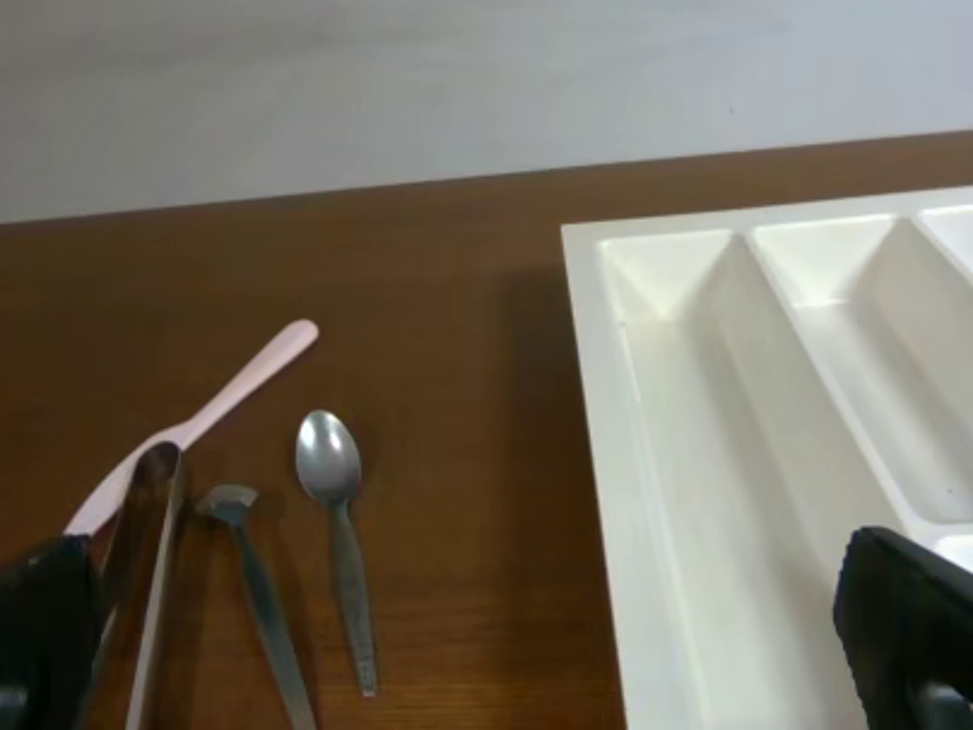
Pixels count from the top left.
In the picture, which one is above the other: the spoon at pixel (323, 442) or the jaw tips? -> The spoon at pixel (323, 442) appears above the jaw tips in the picture.
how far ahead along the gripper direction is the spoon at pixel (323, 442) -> The approach depth from the fingertips to the spoon at pixel (323, 442) is about 0.200 metres.
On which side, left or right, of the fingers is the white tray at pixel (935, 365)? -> Relative to the end effector, the white tray falls on the right.
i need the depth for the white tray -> The white tray has a depth from the camera of 0.359 metres.
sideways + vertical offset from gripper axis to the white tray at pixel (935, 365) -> In the gripper's own frame, pointing the fingers straight at the white tray at pixel (935, 365) calls for a shift of 0.213 metres right and 0.113 metres down.
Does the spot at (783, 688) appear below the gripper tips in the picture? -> Yes.
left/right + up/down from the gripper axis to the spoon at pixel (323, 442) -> The alignment correction needed for the spoon at pixel (323, 442) in the gripper's own frame is 0.064 metres left and 0.128 metres down.
